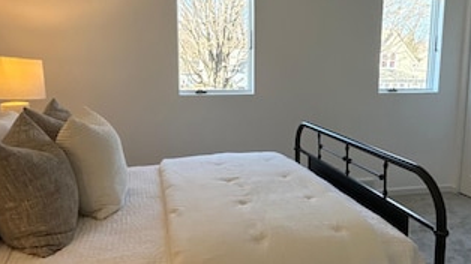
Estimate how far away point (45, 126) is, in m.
1.960
